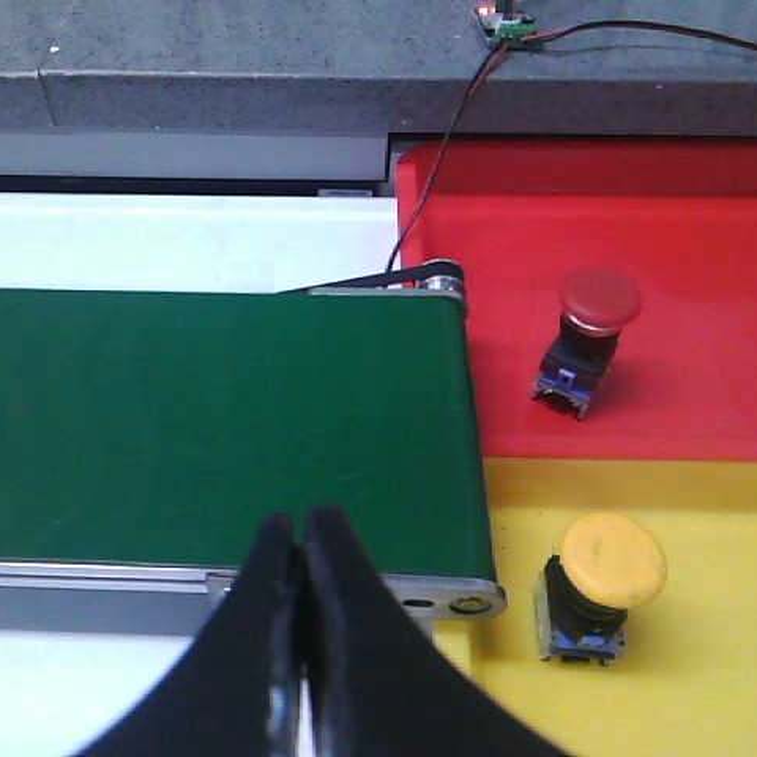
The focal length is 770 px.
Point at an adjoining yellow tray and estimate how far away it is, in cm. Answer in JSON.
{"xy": [707, 682], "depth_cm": 33.2}
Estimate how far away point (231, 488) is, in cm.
32.2
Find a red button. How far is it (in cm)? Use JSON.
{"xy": [603, 298], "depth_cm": 36.9}
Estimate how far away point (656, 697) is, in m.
0.33
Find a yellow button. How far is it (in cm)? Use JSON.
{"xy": [612, 560], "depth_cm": 29.0}
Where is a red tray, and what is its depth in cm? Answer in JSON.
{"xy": [701, 220], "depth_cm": 52.1}
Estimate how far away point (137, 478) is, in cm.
32.6
